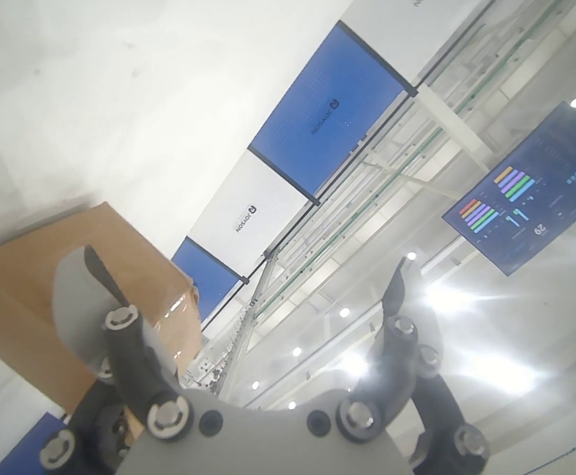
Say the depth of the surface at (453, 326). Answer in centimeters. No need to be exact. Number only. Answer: 390
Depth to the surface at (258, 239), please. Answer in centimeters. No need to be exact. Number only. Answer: 326
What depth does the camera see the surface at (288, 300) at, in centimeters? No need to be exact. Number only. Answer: 548
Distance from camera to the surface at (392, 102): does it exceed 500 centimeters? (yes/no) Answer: no
